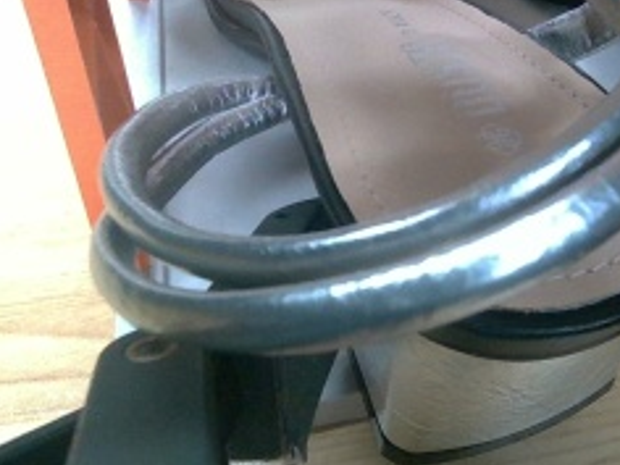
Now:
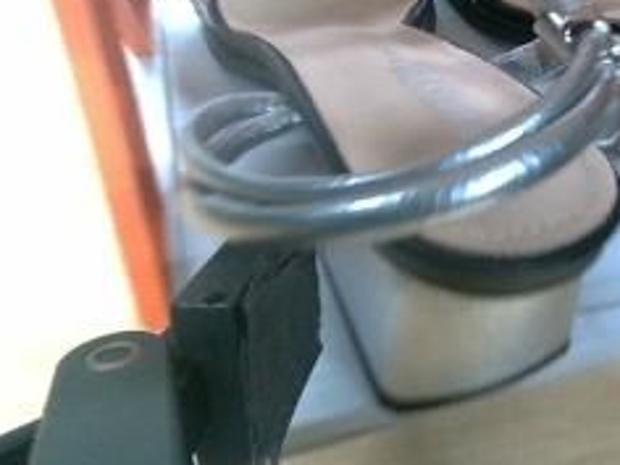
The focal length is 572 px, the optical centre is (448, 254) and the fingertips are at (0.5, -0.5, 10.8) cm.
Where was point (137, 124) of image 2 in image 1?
[120, 76]
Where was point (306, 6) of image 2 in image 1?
out of view
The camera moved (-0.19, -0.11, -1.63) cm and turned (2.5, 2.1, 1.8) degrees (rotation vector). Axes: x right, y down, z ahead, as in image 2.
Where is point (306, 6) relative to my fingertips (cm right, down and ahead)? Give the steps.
Same point in image 1: out of view, so can't triangulate
Estimated depth ≈ 20.1 cm
Right of the camera = (x - centre x) · depth / focal length = (306 - 448) · 20.1 / 572 = -5.0 cm
Down from the camera = (y - centre y) · depth / focal length = (6 - 254) · 20.1 / 572 = -8.7 cm
From the fingertips = (right, down, depth) - fingertips = (-5.0, -8.7, 20.1) - (0.5, -0.5, 10.8) = (-5.5, -8.2, 9.3) cm
If I closed now, would that point be between the fingertips? no
